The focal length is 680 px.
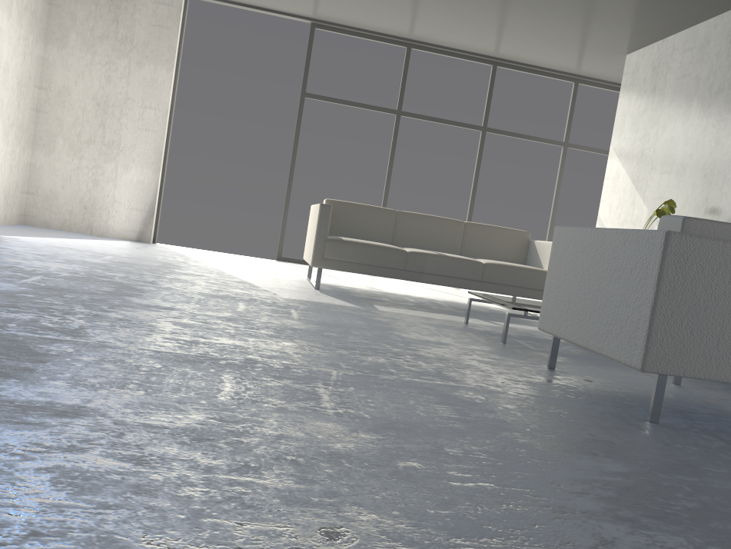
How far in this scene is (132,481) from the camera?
3.56 feet

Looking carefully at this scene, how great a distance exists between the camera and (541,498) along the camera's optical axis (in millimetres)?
1287

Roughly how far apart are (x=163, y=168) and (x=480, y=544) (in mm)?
6402

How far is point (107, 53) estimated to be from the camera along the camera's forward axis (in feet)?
21.6

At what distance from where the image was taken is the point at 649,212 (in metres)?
5.74

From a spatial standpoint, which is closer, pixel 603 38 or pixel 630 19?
pixel 630 19

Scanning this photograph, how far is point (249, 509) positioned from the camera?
1048mm

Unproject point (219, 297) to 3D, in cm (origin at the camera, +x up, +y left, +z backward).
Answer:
(-12, 75, -351)

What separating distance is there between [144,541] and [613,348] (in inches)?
68.5

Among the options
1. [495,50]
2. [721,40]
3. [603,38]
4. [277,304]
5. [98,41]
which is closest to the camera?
[277,304]

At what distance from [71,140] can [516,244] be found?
4331mm

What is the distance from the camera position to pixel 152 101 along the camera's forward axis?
6.69 metres

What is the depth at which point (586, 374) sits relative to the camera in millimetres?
2839

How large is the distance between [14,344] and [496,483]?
1.33 meters

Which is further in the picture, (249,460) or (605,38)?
(605,38)

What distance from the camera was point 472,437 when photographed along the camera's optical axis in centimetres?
163

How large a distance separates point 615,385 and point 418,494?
5.64ft

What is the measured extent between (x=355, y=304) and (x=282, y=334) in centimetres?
147

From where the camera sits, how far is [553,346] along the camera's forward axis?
2.84 m

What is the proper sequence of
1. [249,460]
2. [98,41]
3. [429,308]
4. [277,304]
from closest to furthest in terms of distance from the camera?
[249,460], [277,304], [429,308], [98,41]

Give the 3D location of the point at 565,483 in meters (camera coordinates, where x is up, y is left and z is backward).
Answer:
(-0.43, -0.41, -1.40)

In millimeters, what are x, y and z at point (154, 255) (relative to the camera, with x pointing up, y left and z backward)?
(149, 1672, -5446)

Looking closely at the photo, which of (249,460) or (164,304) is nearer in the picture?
(249,460)
